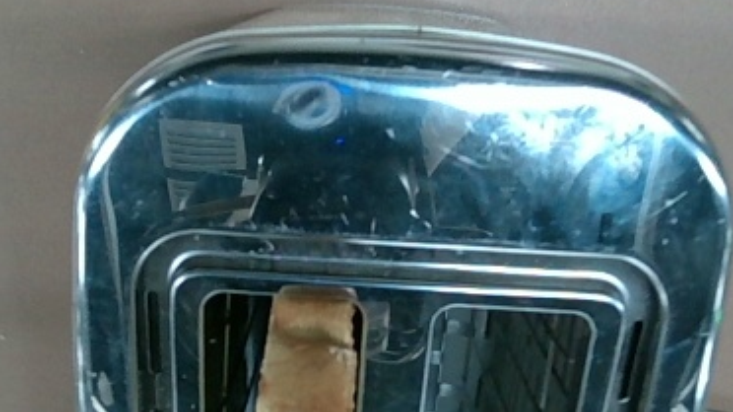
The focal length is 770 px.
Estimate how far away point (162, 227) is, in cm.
16.5
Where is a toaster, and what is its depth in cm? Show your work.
Location: (513, 200)
Endpoints: (75, 305), (712, 353)
Apparent span = √((712 − 75)² + (353 − 305)²) = 639 px
Actual span ≈ 14.6 cm
Distance = focal length × actual span ÷ apparent span = 770 × 14.6 ÷ 639 = 17.6 cm
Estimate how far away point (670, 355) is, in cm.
17.3
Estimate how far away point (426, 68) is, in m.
0.156
